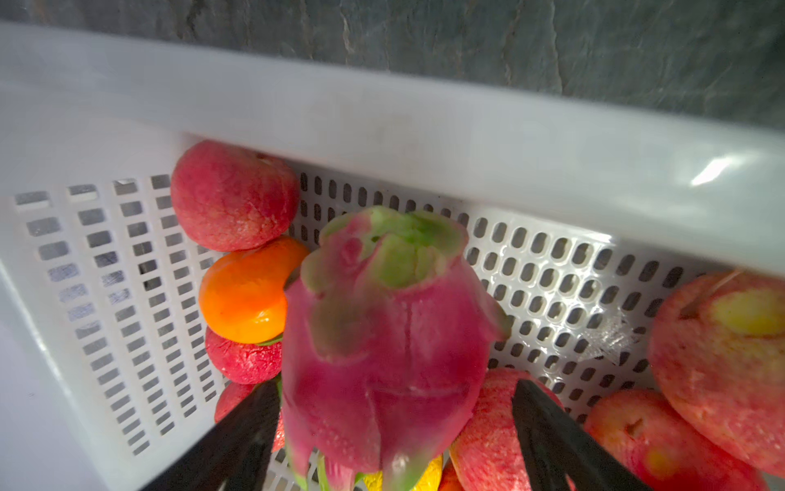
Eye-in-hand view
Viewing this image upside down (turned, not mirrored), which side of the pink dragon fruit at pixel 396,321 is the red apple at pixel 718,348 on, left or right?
left

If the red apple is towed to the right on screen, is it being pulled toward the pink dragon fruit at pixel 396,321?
no

